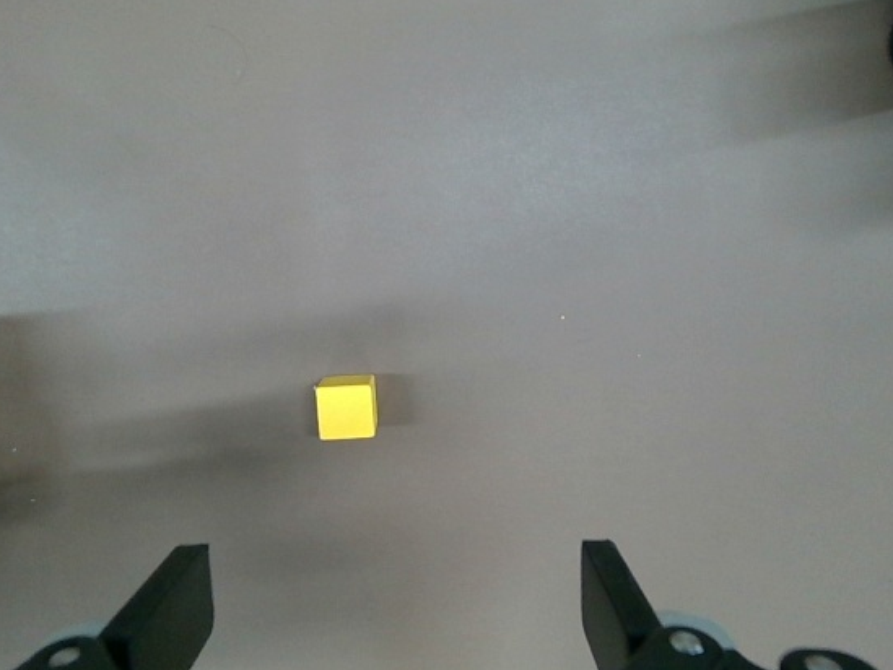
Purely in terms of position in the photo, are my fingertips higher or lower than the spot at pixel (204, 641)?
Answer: higher
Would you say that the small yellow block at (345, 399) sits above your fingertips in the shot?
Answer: yes
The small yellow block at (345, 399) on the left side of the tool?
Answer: yes
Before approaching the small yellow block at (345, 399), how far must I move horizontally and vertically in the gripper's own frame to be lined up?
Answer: left 6.8 centimeters / down 5.3 centimeters
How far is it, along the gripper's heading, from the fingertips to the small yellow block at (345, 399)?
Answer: 39.4 centimeters
